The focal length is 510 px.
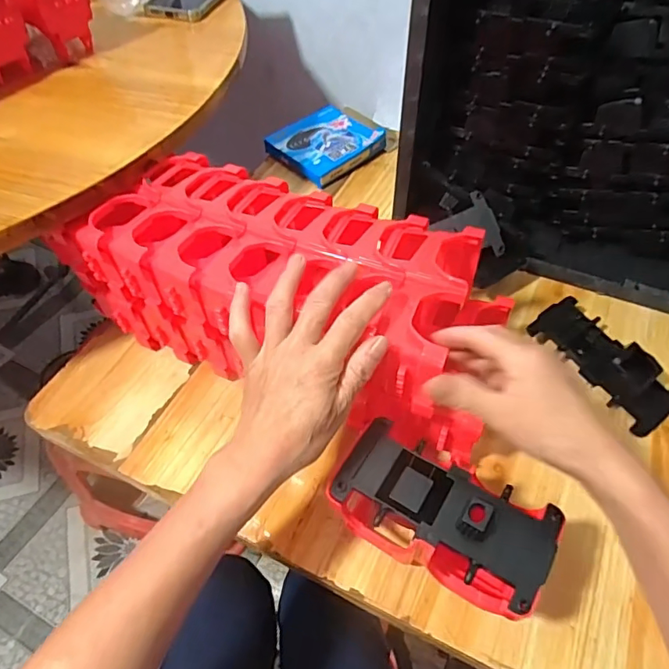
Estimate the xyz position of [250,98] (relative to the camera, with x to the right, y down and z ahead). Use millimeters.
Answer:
(-165, -464, 992)

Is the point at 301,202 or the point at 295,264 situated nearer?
the point at 295,264

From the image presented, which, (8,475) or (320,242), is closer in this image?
(320,242)

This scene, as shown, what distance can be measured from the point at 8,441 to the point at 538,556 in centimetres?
113.0

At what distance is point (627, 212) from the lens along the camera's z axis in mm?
567

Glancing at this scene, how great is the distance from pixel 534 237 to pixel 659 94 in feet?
0.608

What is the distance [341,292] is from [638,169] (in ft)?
1.232

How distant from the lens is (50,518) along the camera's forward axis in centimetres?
96.7

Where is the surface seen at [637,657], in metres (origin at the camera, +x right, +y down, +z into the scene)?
(0.222, 0.237, 0.371)

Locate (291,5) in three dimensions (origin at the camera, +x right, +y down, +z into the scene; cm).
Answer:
(-7.4, -56.5, 86.7)

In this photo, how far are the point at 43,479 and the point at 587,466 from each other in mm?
1059

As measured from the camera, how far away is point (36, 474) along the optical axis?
104.1cm

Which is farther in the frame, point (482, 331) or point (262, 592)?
point (262, 592)

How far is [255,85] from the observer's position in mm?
985

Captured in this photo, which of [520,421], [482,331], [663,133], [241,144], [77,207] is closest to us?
[520,421]

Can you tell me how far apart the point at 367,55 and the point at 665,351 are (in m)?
0.655

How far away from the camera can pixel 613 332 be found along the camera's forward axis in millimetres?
549

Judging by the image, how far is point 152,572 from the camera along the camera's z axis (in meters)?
0.294

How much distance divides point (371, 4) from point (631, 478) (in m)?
0.809

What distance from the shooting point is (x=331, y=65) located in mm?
903

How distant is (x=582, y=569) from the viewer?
0.408 m

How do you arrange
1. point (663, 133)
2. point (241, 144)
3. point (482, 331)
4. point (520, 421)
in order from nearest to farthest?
point (520, 421) < point (482, 331) < point (663, 133) < point (241, 144)

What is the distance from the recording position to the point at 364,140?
759 millimetres
